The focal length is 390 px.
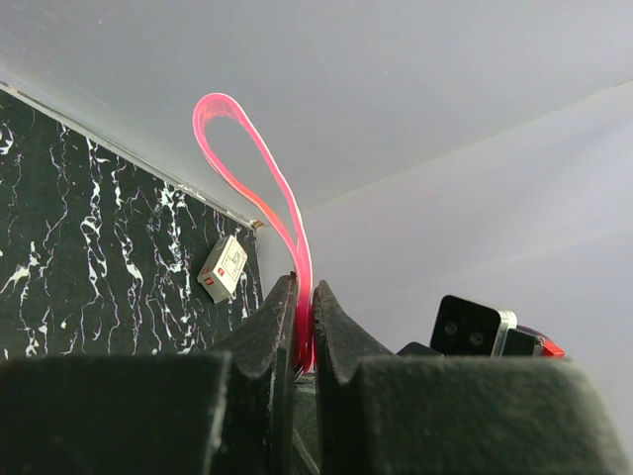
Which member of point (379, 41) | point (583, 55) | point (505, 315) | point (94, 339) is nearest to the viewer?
point (505, 315)

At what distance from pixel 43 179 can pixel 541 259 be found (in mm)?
721

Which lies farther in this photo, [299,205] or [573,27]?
[299,205]

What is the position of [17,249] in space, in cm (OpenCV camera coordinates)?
(-29.0, 1.0, 37.8)

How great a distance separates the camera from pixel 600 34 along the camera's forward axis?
574mm

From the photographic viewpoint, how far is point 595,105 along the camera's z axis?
2.205 feet

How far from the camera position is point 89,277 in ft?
1.444

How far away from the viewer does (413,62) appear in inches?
22.22

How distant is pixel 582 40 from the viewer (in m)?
0.578

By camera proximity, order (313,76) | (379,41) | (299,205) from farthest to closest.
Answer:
(299,205), (313,76), (379,41)

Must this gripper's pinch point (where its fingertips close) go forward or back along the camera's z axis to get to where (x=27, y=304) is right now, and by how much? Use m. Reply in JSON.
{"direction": "forward", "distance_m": 0.219}

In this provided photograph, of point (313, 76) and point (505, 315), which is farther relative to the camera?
point (313, 76)

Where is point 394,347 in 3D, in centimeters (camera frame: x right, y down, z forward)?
(15.2, 19.5, 69.5)

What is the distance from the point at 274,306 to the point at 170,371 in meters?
0.080

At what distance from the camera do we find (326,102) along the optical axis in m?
0.604

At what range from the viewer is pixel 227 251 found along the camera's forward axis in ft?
2.167

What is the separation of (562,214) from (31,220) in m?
0.756

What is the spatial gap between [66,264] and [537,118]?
79.7cm

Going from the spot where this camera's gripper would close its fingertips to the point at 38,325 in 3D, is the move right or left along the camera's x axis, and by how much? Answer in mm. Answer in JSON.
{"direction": "left", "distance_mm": 262}

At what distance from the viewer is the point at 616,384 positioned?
54.0 centimetres

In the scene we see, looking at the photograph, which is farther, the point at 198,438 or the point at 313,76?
the point at 313,76

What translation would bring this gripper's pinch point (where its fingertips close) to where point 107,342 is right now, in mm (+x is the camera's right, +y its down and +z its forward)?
(-226, 97, 282)

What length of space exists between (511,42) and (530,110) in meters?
0.189

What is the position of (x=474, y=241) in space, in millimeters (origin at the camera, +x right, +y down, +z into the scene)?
(295, 4, 692)

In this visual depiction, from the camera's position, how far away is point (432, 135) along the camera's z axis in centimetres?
71.9

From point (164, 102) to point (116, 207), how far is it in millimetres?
160

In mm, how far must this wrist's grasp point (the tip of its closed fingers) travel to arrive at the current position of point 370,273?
623
